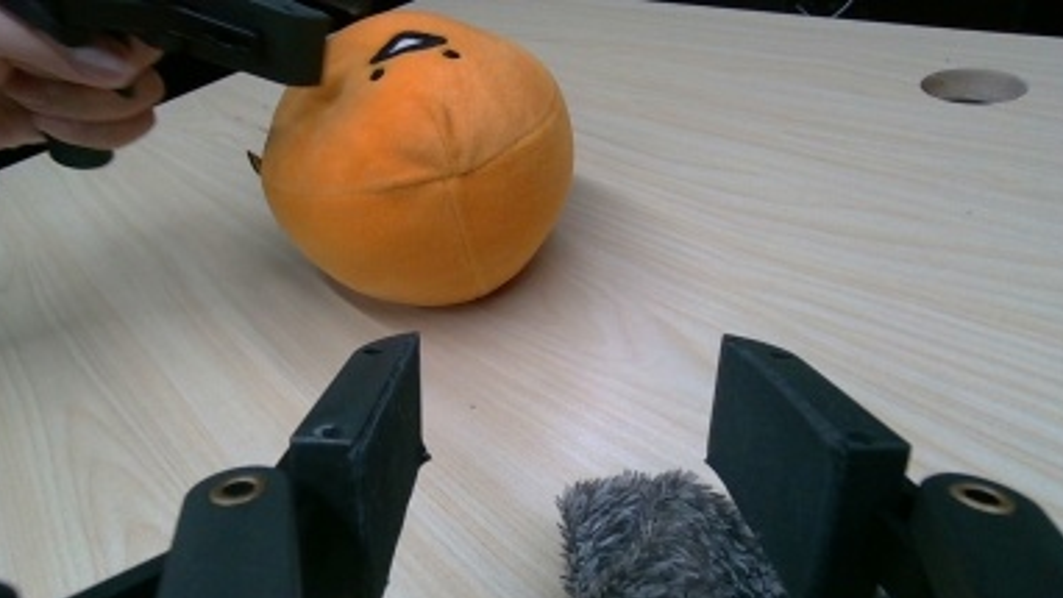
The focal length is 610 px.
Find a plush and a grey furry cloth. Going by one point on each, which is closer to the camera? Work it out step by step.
Plush: pixel (416, 162), depth ≈ 20.0 cm
Grey furry cloth: pixel (674, 591), depth ≈ 11.9 cm
Comparison: 11.9 < 20.0
Closer to the camera: grey furry cloth
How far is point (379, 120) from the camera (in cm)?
20.0
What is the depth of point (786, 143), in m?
0.324
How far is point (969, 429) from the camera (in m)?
0.183
